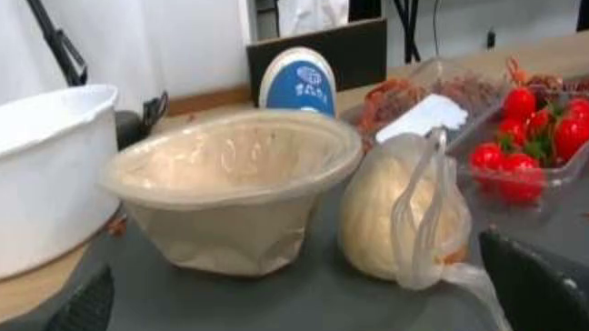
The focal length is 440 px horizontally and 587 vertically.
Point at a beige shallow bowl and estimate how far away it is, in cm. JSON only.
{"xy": [219, 213], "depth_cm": 26.9}
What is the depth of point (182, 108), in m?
0.79
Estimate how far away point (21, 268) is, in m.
0.39
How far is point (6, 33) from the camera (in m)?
0.80
